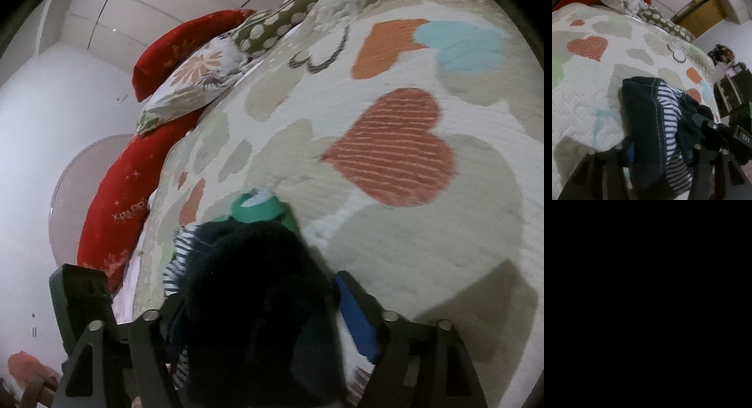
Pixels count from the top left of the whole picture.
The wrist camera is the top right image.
<question>How distant is the spot at pixel <664, 55> from the heart-patterned quilt near <582, 100>?
(1) 26 cm
(2) 43 cm</question>
<answer>1</answer>
<question>Where along the depth axis is the spot at pixel <643, 75>, counting from the camera?
(1) 46 cm
(2) 28 cm
(3) 18 cm</question>
<answer>3</answer>
<question>Along the viewing direction, how far away is the spot at pixel <648, 96>?
(1) 3 cm
(2) 6 cm
(3) 20 cm
(4) 11 cm</question>
<answer>4</answer>
<question>How much distance separates the camera from the heart-patterned quilt near <582, 100>?
(1) 1 cm
(2) 4 cm
(3) 2 cm
(4) 9 cm</question>
<answer>4</answer>
